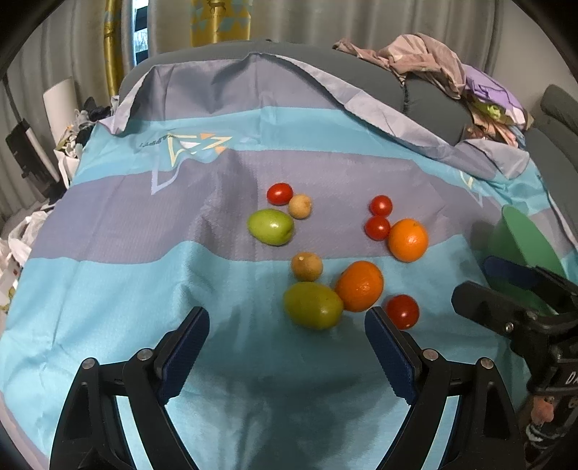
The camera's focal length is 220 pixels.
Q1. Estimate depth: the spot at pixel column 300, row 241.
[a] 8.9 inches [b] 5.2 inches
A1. a

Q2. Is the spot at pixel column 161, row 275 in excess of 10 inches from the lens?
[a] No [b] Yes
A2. a

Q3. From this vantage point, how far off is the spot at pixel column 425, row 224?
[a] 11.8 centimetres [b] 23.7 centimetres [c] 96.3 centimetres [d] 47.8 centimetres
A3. b

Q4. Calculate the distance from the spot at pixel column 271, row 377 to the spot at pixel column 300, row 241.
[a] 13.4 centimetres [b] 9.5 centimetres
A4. a

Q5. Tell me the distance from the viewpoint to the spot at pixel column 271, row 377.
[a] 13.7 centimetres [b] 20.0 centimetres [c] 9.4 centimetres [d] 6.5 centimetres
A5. a

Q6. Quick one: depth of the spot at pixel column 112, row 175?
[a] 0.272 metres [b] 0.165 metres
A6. a

